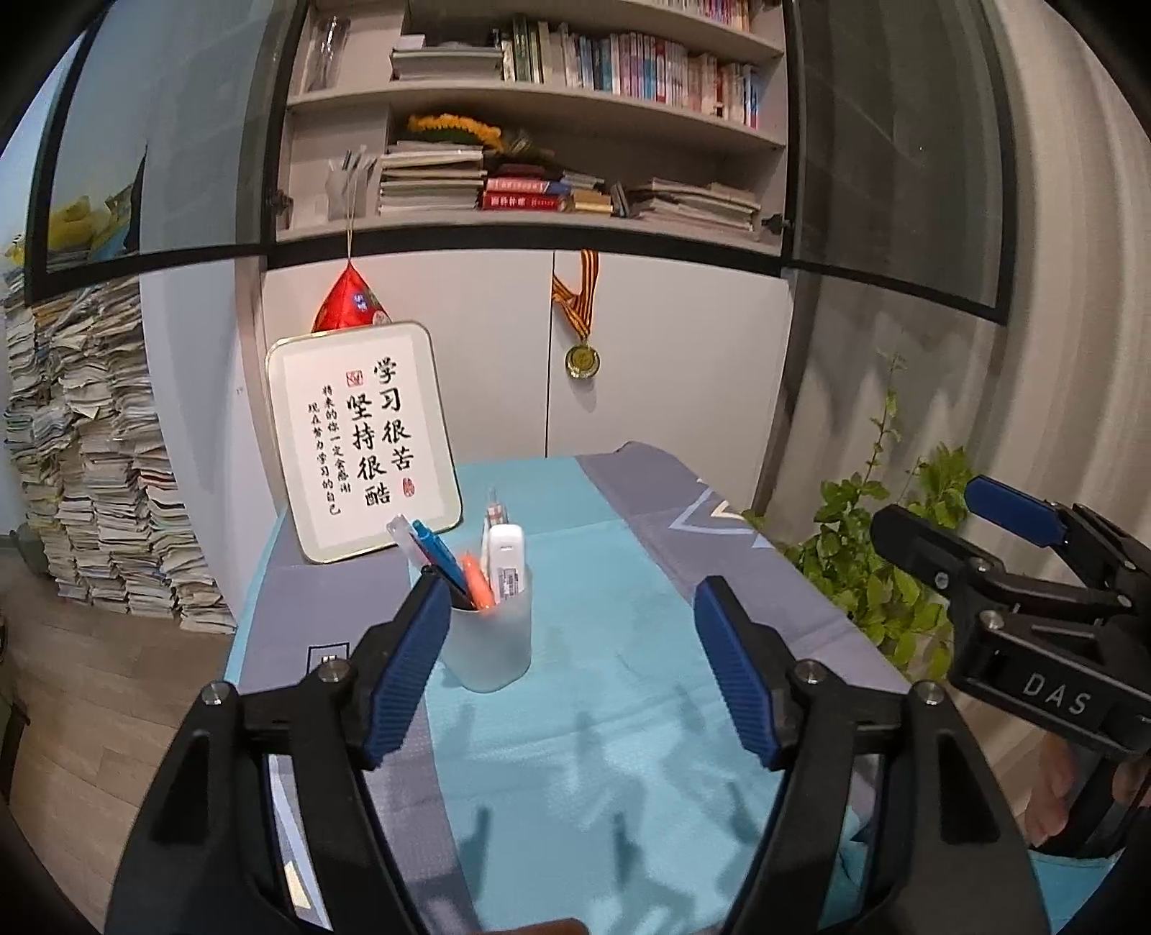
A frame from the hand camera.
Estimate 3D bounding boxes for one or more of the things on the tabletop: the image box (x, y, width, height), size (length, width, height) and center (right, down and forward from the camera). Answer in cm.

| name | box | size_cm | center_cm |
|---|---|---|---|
| white pen holder | [440, 569, 92, 124] | [6.6, 2.0, 8.1] | [-6.1, 13.2, 29.0] |

